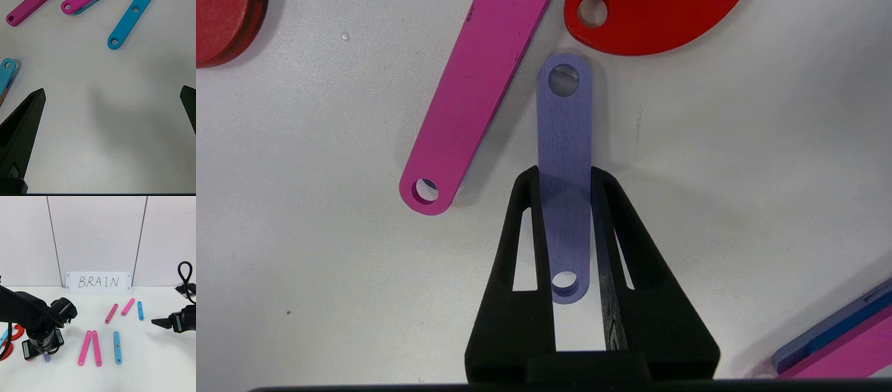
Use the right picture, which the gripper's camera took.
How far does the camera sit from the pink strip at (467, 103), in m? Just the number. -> 0.12
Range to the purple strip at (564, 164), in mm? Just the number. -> 115
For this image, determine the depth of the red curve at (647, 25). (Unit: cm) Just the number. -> 11
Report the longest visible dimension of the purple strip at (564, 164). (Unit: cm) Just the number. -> 9
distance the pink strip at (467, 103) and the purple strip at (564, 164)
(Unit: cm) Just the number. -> 4
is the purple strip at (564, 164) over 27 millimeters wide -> nope
